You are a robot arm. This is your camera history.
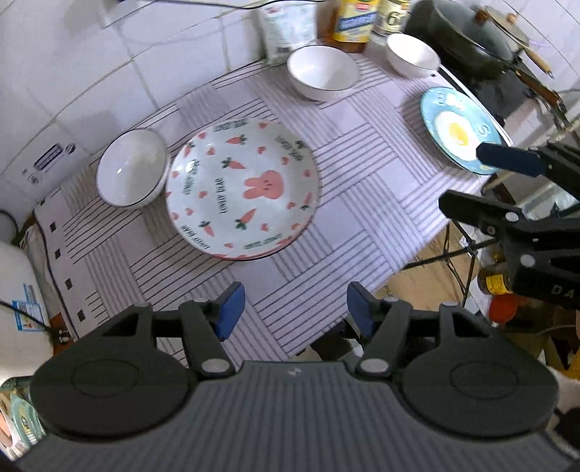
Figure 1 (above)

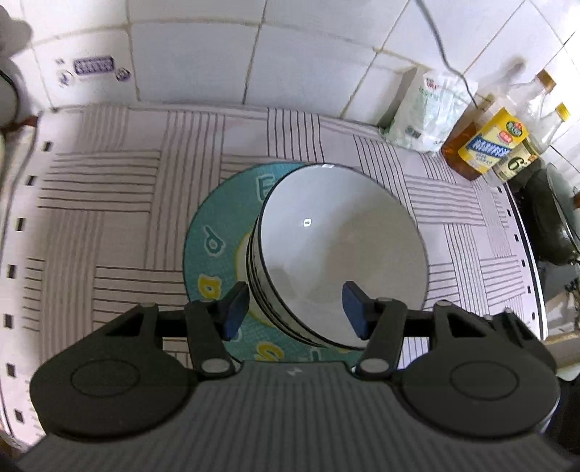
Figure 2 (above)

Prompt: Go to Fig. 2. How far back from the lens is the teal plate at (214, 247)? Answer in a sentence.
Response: Relative to the camera, the teal plate at (214, 247) sits at a depth of 207 mm.

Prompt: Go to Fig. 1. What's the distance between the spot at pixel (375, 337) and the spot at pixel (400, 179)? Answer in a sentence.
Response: Between the spot at pixel (375, 337) and the spot at pixel (400, 179), the distance is 368 mm.

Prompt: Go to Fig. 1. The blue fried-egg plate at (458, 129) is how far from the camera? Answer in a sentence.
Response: Along the camera's viewing axis, the blue fried-egg plate at (458, 129) is 430 mm out.

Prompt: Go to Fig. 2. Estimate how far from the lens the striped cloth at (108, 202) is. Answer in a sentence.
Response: The distance between the lens and the striped cloth at (108, 202) is 227 mm.

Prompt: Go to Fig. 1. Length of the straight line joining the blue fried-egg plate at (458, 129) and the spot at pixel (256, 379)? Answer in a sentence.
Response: The distance from the blue fried-egg plate at (458, 129) to the spot at pixel (256, 379) is 543 mm.

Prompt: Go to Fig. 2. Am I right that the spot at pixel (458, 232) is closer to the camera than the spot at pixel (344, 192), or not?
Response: no

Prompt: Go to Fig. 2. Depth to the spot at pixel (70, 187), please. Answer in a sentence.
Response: The estimated depth of the spot at pixel (70, 187) from the camera is 215 mm.

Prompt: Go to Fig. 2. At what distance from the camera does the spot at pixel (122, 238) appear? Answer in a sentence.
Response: The camera is separated from the spot at pixel (122, 238) by 221 mm.

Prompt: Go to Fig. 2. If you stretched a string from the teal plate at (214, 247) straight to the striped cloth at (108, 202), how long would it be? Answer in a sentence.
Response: The distance separating the teal plate at (214, 247) and the striped cloth at (108, 202) is roughly 133 mm.

